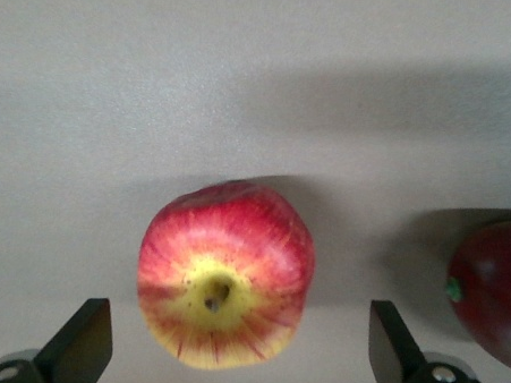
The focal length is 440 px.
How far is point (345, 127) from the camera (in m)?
0.202
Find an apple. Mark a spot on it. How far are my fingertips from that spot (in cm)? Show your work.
Where the fingertips would meet: at (240, 323), depth ≈ 16.4 cm
Apple: at (223, 272), depth ≈ 15.4 cm
Forward = object depth - fingertip depth = 15.4 - 16.4 = -1.0 cm
Right of the fingertips ≈ -0.5 cm
Down from the fingertips ≈ -2.2 cm
Distance = sqrt(forward^2 + right^2 + down^2) = sqrt((-1.0)^2 + (-0.5)^2 + (-2.2)^2) = 2.5 cm
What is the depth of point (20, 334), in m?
0.234
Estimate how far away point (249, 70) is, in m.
0.204
